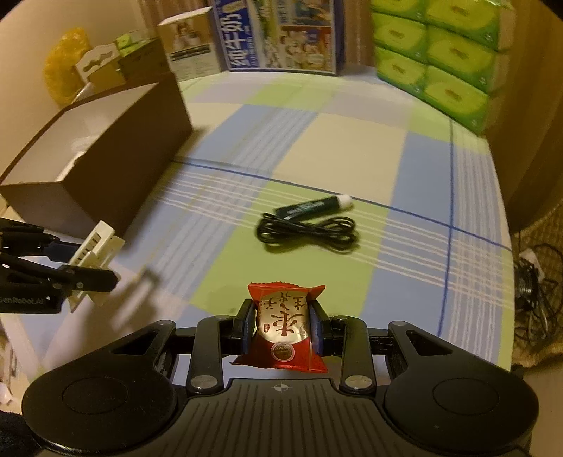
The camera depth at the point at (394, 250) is 24.9 cm.
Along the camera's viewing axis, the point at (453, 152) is 32.1 cm out.
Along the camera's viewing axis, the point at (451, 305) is 20.9 cm out.
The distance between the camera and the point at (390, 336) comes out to 8.4 cm.
